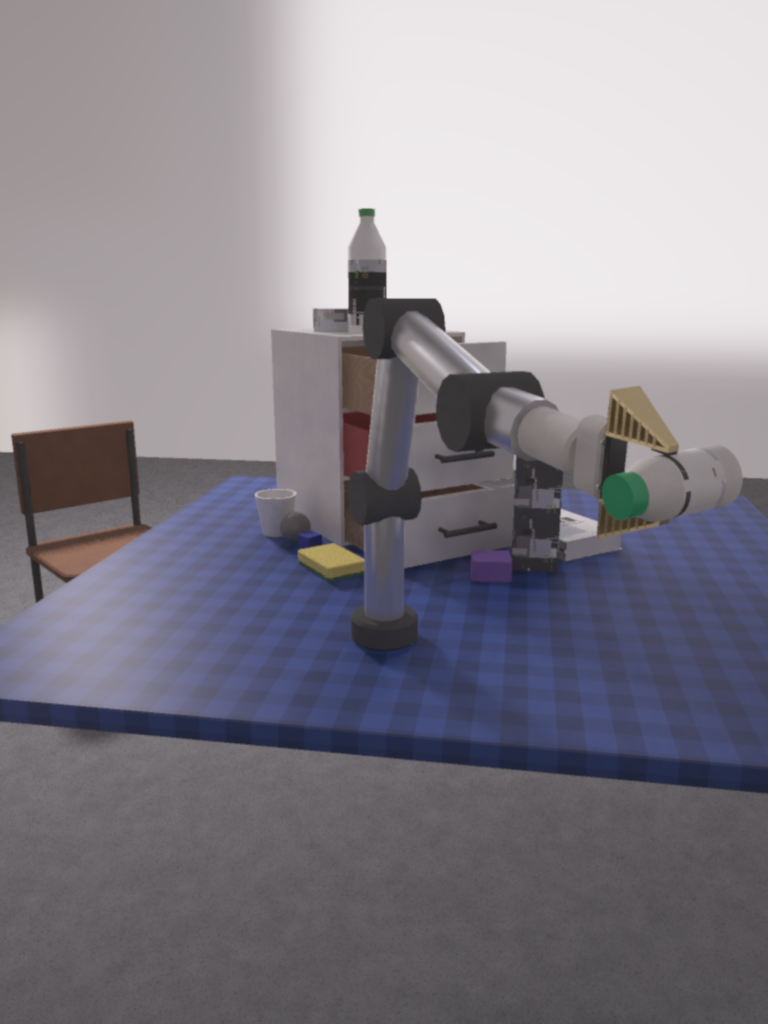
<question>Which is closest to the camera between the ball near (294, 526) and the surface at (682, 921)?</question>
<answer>the ball near (294, 526)</answer>
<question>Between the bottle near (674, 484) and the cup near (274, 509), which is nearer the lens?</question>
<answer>the bottle</answer>
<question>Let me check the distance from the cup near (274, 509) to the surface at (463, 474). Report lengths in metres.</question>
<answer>0.4 meters</answer>
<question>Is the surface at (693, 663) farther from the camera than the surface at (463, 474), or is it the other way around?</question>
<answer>the surface at (463, 474)</answer>
